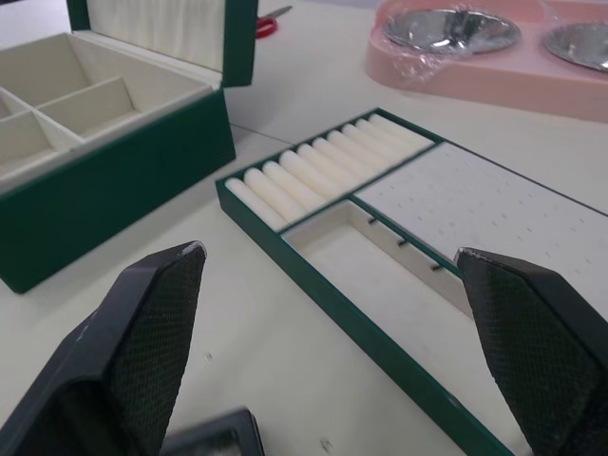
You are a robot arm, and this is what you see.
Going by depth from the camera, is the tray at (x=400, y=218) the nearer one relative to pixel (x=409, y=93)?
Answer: Yes.
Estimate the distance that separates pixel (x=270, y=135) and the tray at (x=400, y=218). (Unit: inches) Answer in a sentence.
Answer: The straight-line distance between pixel (x=270, y=135) and the tray at (x=400, y=218) is 6.1 inches.
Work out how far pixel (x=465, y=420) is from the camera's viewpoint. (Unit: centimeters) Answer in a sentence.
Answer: The distance between the lens and pixel (x=465, y=420) is 13.3 centimeters.
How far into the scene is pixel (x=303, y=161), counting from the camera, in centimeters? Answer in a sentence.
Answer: Relative to the camera, pixel (x=303, y=161) sits at a depth of 25.2 centimeters.
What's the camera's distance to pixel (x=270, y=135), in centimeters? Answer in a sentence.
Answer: The distance from the camera to pixel (x=270, y=135) is 31.8 centimeters.
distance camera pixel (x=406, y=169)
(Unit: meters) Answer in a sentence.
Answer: From the lens, pixel (x=406, y=169) is about 0.241 meters away.
